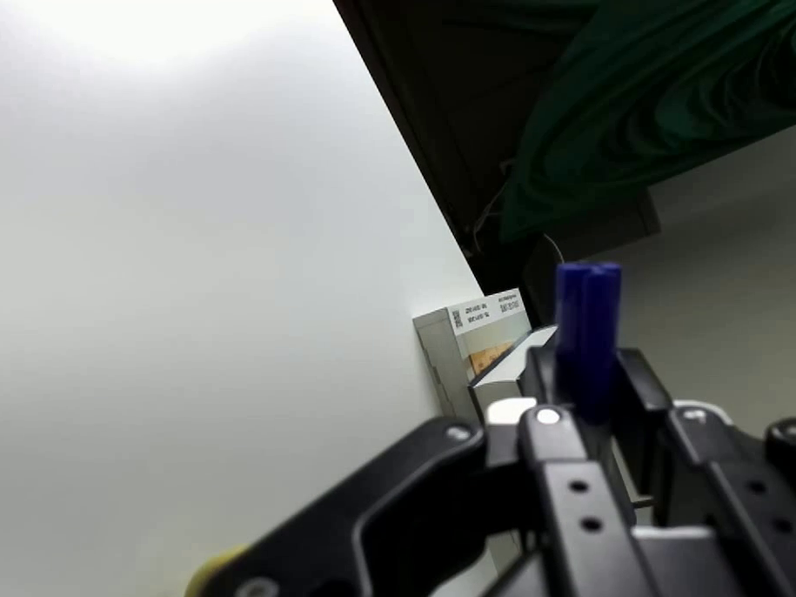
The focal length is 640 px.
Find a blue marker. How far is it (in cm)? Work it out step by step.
Position in the image: (588, 322)
Endpoints: (587, 421), (589, 263)
Size in the image = √((589 − 587)² + (421 − 263)²) = 158 px
True size ≈ 3.8 cm
Distance from the camera = focal length × true size / size in the image = 640 × 3.8 / 158 = 15.4 cm
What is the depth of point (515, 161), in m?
2.27
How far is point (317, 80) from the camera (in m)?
0.52
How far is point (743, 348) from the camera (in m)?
2.33
